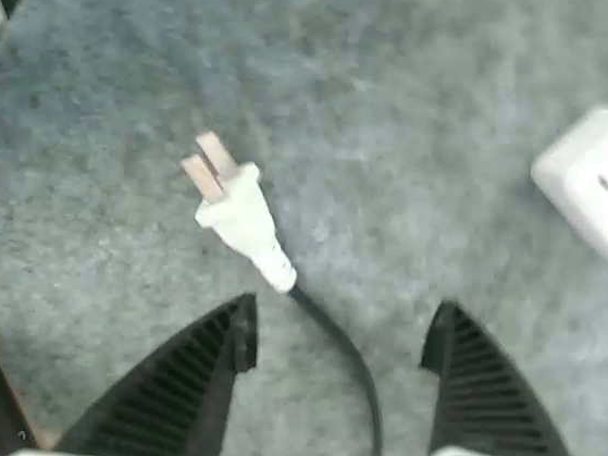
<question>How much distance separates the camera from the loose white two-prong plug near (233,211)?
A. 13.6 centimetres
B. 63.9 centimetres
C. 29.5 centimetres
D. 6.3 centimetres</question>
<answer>A</answer>
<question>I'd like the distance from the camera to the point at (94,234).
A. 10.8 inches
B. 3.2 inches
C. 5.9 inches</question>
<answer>C</answer>
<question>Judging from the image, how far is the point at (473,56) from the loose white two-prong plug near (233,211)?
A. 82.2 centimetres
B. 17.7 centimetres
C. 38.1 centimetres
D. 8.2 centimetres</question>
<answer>D</answer>
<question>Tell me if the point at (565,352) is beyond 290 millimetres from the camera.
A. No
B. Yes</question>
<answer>A</answer>
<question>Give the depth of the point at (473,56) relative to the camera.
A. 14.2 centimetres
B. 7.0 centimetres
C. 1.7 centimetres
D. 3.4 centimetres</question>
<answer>A</answer>
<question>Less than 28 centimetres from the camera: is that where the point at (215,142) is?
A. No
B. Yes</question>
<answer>B</answer>
